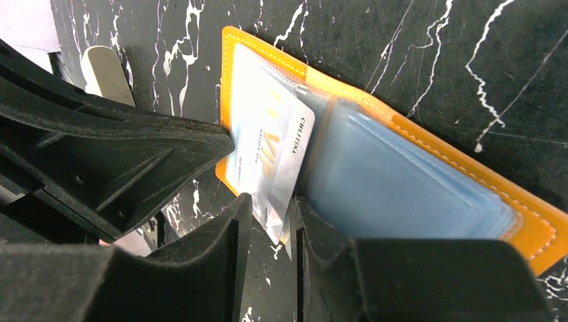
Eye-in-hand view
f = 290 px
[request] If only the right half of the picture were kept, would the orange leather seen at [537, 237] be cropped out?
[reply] No.
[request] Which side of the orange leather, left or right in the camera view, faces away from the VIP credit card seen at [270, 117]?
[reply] Right.
